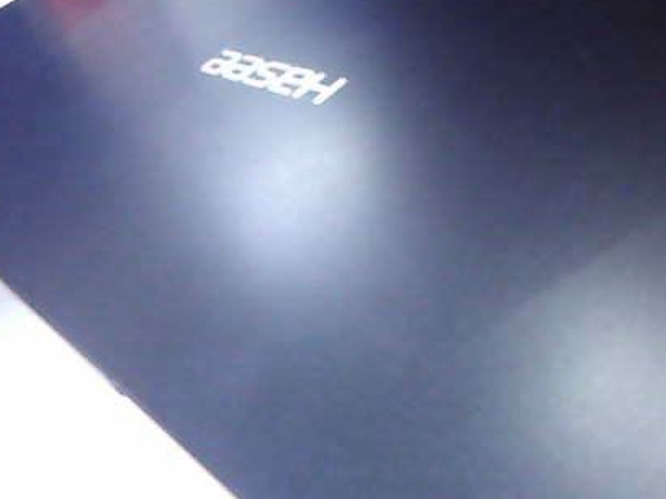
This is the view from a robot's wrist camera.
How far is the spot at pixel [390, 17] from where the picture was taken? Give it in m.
0.176 meters
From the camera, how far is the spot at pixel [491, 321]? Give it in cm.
10.1 centimeters
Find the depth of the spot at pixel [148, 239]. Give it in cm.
14.0 centimeters
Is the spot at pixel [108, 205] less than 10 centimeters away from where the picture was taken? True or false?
False
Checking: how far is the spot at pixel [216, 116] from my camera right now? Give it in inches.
6.6 inches
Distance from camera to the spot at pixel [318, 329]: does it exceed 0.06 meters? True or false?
True
